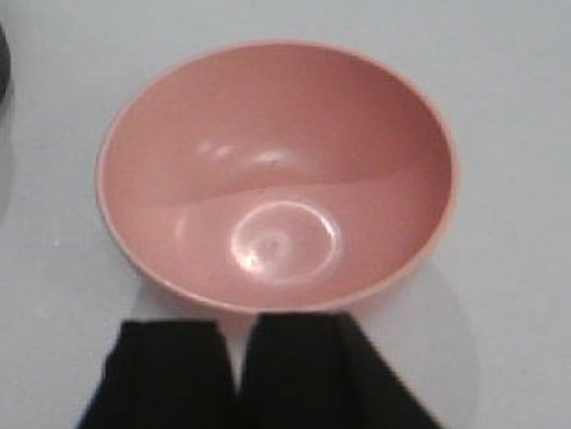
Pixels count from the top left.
Looking at this photo, what's the depth of the spot at pixel <437, 296>? (in cm) Answer in JSON.
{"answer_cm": 37.6}
What's the camera's distance to the spot at pixel <503, 400>? (in cm) Answer in JSON.
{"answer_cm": 34.8}
Using depth, how far is the spot at pixel <479, 315> from the spot at pixel <135, 411>? (in cm) Answer in JSON.
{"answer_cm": 29.5}
